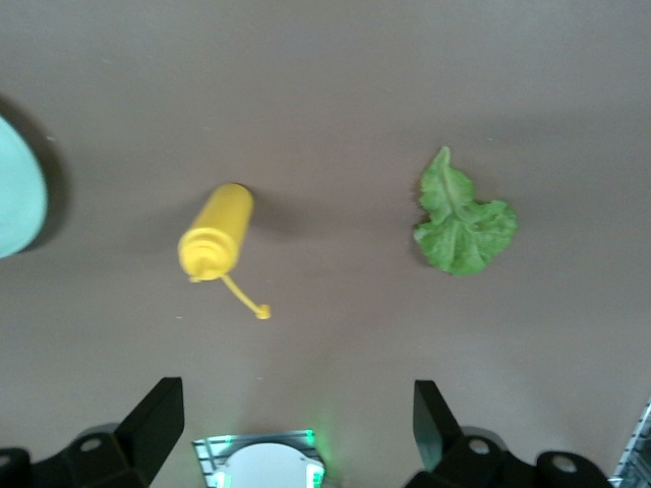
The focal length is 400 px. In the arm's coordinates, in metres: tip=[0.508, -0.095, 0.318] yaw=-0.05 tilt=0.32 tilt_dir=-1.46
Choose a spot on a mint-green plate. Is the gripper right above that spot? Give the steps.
Mint-green plate: pixel (23, 190)
Where the gripper would land: (299, 182)
Offset right in the picture ≈ -0.303 m
Offset up in the picture ≈ 0.004 m
Picture right, in the arm's axes = (cos(yaw), sin(yaw)) = (cos(-0.05), sin(-0.05)) = (0.999, -0.050)
Picture up, in the arm's axes = (-sin(yaw), cos(yaw)) = (0.050, 0.999)
Move = offset right · picture right + offset up · picture up = -0.303 · (0.999, -0.050) + 0.004 · (0.050, 0.999) = (-0.302, 0.019) m
Target = tip + move = (0.508, -0.095) + (-0.302, 0.019) = (0.206, -0.076) m
Length of the move = √((-0.302)² + 0.019²) = 0.303 m
Lined up (within 0.02 m)? 0.303 ≥ 0.02, so no
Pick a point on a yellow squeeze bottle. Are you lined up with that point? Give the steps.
Yellow squeeze bottle: pixel (209, 246)
Where the gripper would land: (299, 182)
Offset right in the picture ≈ -0.076 m
Offset up in the picture ≈ -0.011 m
Picture right, in the arm's axes = (cos(yaw), sin(yaw)) = (cos(-0.05), sin(-0.05)) = (0.999, -0.050)
Picture up, in the arm's axes = (-sin(yaw), cos(yaw)) = (0.050, 0.999)
Move = offset right · picture right + offset up · picture up = -0.076 · (0.999, -0.050) + (-0.011) · (0.050, 0.999) = (-0.076, -0.007) m
Target = tip + move = (0.508, -0.095) + (-0.076, -0.007) = (0.432, -0.102) m
Length of the move = √((-0.076)² + (-0.007)²) = 0.076 m
Lined up (within 0.02 m)? 0.076 ≥ 0.02, so no
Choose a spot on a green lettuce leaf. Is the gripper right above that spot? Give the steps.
Green lettuce leaf: pixel (466, 233)
Where the gripper would land: (299, 182)
Offset right in the picture ≈ 0.200 m
Offset up in the picture ≈ -0.066 m
Picture right, in the arm's axes = (cos(yaw), sin(yaw)) = (cos(-0.05), sin(-0.05)) = (0.999, -0.050)
Picture up, in the arm's axes = (-sin(yaw), cos(yaw)) = (0.050, 0.999)
Move = offset right · picture right + offset up · picture up = 0.200 · (0.999, -0.050) + (-0.066) · (0.050, 0.999) = (0.197, -0.076) m
Target = tip + move = (0.508, -0.095) + (0.197, -0.076) = (0.705, -0.171) m
Length of the move = √(0.197² + (-0.076)²) = 0.211 m
Lined up (within 0.02 m)? 0.211 ≥ 0.02, so no
